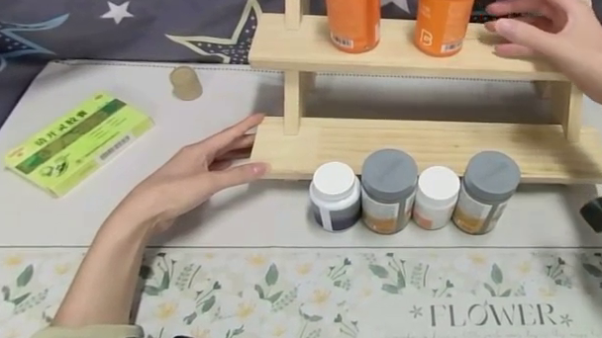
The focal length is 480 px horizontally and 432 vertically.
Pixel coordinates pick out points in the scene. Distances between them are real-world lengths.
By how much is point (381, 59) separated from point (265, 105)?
0.665ft

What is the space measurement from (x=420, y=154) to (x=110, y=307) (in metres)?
0.306

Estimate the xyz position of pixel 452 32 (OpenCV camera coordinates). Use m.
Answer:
(0.143, -0.147, 0.437)

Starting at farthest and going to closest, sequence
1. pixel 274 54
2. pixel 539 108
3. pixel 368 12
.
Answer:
pixel 539 108
pixel 274 54
pixel 368 12

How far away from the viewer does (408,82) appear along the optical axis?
0.633m

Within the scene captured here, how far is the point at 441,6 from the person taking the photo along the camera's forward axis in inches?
16.15

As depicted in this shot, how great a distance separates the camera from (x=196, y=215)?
0.559 meters

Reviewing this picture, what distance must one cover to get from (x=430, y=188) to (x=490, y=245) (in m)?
0.111

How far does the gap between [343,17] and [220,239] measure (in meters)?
0.279

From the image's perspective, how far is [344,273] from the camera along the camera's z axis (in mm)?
500

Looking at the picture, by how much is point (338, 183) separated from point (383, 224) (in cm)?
7.7

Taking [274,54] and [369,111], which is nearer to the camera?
[274,54]

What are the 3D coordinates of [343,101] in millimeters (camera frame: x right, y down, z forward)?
(52, -93, 608)

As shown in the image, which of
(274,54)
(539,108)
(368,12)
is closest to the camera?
(368,12)

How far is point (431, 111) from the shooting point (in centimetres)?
58.1

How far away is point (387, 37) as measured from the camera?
0.491 metres

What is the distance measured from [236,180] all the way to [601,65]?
35.8 centimetres

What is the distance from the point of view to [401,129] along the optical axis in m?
0.534

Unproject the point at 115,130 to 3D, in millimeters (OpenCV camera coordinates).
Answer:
(-202, -53, 612)

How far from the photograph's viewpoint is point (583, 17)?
36.2cm

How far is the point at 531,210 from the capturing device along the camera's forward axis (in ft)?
1.641

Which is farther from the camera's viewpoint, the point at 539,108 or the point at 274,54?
the point at 539,108

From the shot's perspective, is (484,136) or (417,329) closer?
(417,329)
